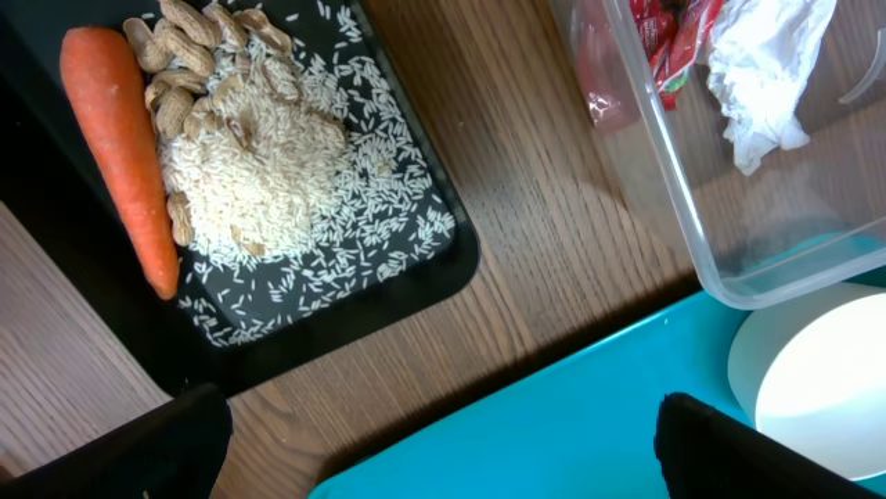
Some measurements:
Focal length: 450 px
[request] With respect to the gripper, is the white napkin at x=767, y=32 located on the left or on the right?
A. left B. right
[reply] B. right
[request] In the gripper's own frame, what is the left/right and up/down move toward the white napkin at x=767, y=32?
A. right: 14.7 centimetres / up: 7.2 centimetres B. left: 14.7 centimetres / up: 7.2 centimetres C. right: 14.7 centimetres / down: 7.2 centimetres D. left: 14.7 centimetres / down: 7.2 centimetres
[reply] A. right: 14.7 centimetres / up: 7.2 centimetres
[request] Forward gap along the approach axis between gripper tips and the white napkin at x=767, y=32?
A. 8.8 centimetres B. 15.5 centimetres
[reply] B. 15.5 centimetres
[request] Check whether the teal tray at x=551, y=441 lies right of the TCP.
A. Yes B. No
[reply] A. Yes
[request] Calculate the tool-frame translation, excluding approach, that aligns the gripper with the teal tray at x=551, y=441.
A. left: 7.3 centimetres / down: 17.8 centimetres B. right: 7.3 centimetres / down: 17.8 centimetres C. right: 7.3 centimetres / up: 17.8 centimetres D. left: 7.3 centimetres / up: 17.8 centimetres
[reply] B. right: 7.3 centimetres / down: 17.8 centimetres
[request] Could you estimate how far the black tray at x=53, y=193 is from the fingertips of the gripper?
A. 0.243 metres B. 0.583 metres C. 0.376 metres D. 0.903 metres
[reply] A. 0.243 metres
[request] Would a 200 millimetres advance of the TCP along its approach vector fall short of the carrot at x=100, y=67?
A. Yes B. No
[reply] B. No
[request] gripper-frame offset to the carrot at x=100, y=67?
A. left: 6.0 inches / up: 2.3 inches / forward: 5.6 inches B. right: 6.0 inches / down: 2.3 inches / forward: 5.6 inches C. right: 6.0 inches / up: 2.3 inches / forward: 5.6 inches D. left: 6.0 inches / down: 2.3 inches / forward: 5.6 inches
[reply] A. left: 6.0 inches / up: 2.3 inches / forward: 5.6 inches
